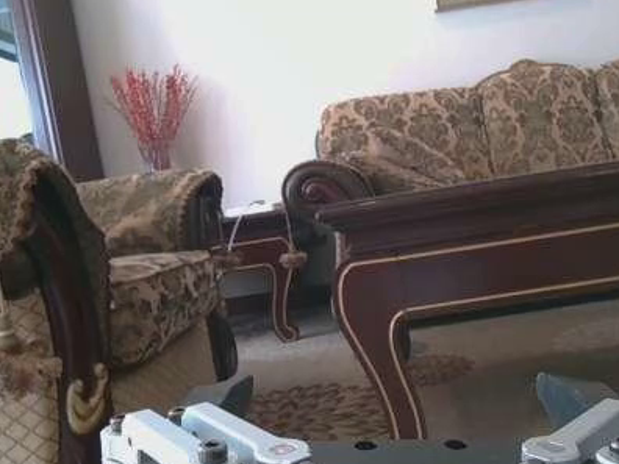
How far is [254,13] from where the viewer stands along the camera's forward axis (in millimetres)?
3106

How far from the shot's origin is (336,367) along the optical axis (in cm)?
187.9

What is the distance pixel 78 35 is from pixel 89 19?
3.75 inches

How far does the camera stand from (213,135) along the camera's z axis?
3.169 metres

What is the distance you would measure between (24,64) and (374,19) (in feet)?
5.295

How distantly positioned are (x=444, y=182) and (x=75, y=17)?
2.104 metres

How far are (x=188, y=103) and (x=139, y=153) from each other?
0.355 meters

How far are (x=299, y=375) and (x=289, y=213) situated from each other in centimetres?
64.3

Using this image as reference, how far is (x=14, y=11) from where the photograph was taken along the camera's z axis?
2.802 m

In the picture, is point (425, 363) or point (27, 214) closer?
point (27, 214)

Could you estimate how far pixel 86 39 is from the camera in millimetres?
3197

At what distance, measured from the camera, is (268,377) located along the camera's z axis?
1911 mm

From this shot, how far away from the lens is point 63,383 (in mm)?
941

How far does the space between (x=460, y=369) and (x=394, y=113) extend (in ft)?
4.736

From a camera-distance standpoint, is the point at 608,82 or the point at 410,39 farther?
the point at 410,39

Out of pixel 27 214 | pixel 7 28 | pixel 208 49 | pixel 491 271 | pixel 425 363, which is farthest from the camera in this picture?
pixel 208 49

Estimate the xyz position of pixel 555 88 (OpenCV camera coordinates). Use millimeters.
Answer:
(1114, -652, 2706)

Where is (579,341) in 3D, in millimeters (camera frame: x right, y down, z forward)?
(785, 319, 1721)

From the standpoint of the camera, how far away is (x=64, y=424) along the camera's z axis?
92.8 centimetres

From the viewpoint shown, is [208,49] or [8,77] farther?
[208,49]

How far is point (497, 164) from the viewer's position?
2.698m

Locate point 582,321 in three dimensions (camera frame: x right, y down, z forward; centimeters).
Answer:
(88.7, 29.0, 192.4)

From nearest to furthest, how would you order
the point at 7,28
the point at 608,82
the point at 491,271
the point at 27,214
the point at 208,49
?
the point at 27,214
the point at 491,271
the point at 608,82
the point at 7,28
the point at 208,49
